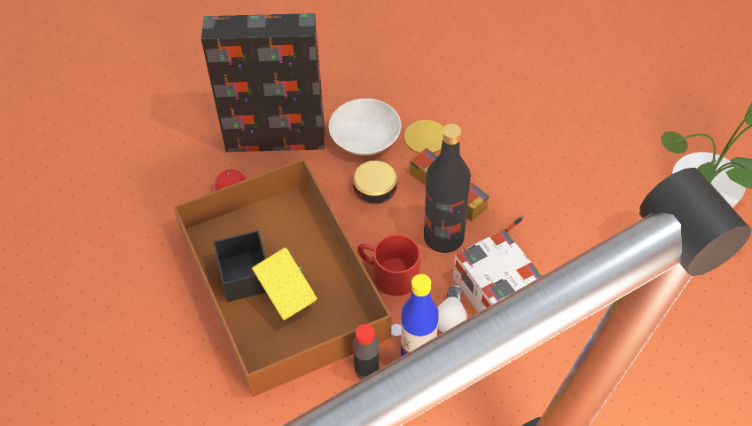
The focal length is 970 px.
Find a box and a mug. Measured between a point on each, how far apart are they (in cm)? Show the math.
Box: pixel (265, 81), depth ≈ 177.7 cm
Mug: pixel (394, 259), depth ≈ 177.9 cm
Difference across the image ≈ 40.4 cm
Depth difference = 177.9 − 177.7 = 0.2 cm
Straight-line distance = √(difference across the image² + depth difference²) = √(40.4² + 0.2²) = 40.4 cm
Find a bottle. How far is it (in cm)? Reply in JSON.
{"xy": [365, 351], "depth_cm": 156.2}
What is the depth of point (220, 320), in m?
1.687
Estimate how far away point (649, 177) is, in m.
1.887
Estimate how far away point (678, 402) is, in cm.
160.9
